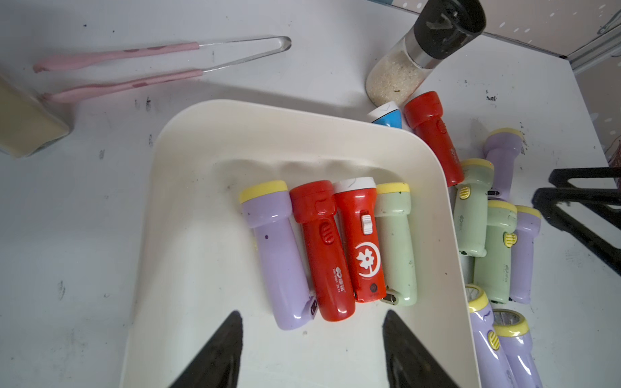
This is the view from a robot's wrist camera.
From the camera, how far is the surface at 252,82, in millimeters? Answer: Roughly 269 millimeters.
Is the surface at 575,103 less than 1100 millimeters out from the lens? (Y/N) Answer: Y.
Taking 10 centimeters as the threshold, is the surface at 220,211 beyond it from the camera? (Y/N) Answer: Y.
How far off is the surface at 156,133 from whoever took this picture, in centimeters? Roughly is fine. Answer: Depth: 22 centimeters.
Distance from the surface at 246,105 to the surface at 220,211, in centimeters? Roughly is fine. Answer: It comes to 10 centimeters.
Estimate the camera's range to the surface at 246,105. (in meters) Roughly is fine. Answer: About 0.18 meters from the camera.
